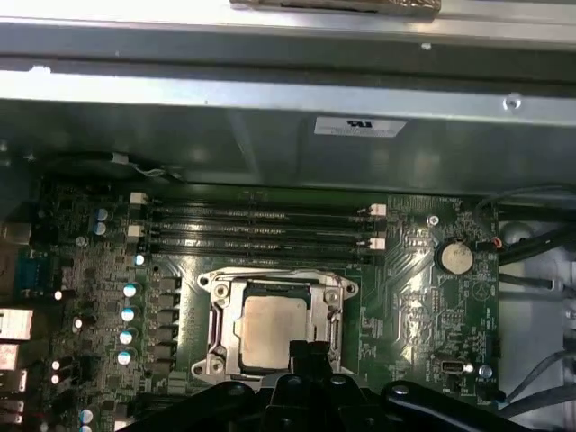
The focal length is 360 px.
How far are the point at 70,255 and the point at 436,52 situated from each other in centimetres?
23.7

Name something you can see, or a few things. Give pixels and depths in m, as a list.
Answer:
- cpu cover (222, 315): 0.223 m

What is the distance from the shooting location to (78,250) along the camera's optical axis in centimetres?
23.1

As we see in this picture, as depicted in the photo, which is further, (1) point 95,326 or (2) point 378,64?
(1) point 95,326

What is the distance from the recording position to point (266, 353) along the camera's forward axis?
21.7 centimetres

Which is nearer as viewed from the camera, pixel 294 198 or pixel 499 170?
pixel 499 170

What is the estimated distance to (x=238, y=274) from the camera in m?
0.225

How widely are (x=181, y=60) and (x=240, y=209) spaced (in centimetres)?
14.9

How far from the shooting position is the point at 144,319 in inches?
8.92

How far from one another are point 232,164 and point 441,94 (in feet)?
0.387

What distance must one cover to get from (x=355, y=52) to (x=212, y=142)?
81mm

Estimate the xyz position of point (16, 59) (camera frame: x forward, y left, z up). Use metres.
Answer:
(0.087, 0.066, 0.039)

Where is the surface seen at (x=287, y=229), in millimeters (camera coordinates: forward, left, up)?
(231, -1, -6)

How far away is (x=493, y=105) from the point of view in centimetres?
8.6

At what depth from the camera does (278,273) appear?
226mm

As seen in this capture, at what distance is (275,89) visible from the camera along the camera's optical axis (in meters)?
0.086

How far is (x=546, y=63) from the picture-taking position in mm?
86

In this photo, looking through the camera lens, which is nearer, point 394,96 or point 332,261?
point 394,96
